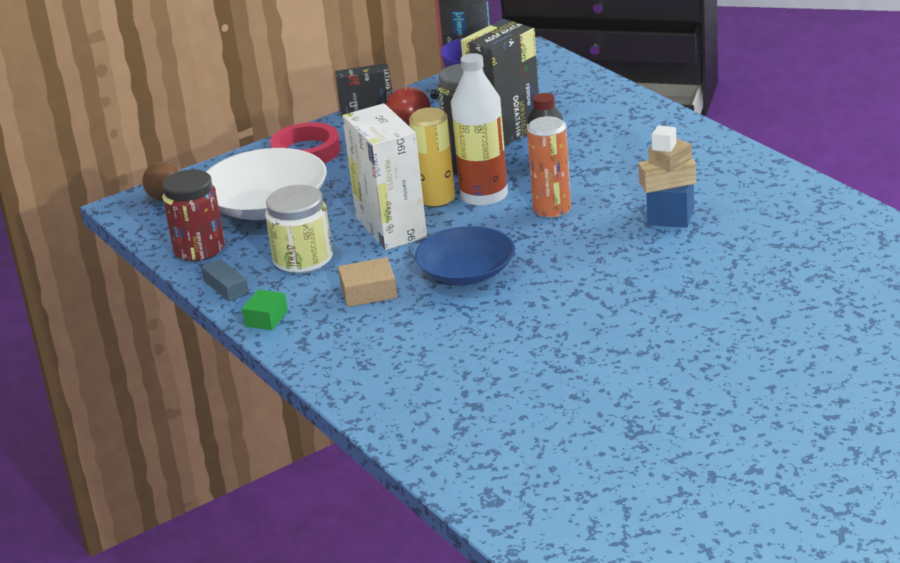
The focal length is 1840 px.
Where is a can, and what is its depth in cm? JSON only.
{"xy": [434, 155], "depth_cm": 253.5}
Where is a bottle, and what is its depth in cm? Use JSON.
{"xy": [478, 136], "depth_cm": 251.9}
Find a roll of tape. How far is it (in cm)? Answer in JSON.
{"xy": [310, 134], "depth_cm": 279.0}
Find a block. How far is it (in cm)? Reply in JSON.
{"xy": [225, 280], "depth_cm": 241.6}
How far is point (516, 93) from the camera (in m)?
2.702
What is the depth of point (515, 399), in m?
2.168
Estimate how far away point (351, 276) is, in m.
2.381
